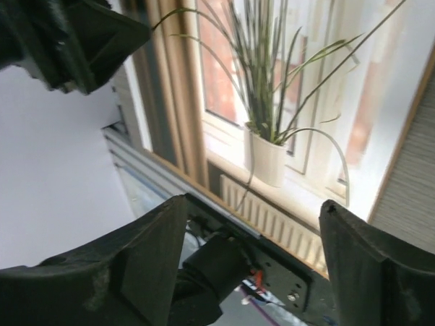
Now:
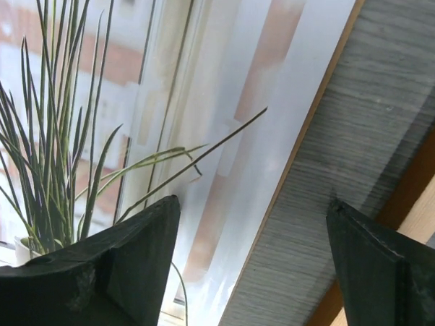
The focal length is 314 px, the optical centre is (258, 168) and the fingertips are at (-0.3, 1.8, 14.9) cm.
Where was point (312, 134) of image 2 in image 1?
out of view
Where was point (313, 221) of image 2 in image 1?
out of view
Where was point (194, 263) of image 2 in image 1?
[353, 146]
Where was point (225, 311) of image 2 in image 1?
[380, 197]
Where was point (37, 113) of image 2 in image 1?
[252, 27]
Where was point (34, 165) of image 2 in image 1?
[251, 67]
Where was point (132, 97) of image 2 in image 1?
[307, 1]
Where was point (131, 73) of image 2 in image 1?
out of view
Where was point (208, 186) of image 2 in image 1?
[364, 73]
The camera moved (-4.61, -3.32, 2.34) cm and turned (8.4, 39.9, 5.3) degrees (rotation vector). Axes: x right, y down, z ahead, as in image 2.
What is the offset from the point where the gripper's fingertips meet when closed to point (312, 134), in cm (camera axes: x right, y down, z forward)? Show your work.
In image 1: out of view, so can't triangulate
Depth ≈ 13.5 cm
Right of the camera = (x − centre x) × depth ÷ focal length = (312 − 258) × 13.5 ÷ 314 = 2.3 cm
Down from the camera = (y − centre y) × depth ÷ focal length = (134 − 168) × 13.5 ÷ 314 = -1.5 cm
Offset = (right, down, depth) − fingertips = (2.3, -1.5, 13.5) − (-0.3, 1.8, 14.9) = (2.6, -3.3, -1.4) cm
Between the fingers? no
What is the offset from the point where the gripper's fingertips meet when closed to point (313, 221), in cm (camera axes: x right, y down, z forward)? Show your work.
In image 1: out of view, so can't triangulate
Depth ≈ 15.3 cm
Right of the camera = (x − centre x) × depth ÷ focal length = (313 − 258) × 15.3 ÷ 314 = 2.7 cm
Down from the camera = (y − centre y) × depth ÷ focal length = (221 − 168) × 15.3 ÷ 314 = 2.6 cm
Offset = (right, down, depth) − fingertips = (2.7, 2.6, 15.3) − (-0.3, 1.8, 14.9) = (3.0, 0.8, 0.4) cm
Between the fingers? maybe
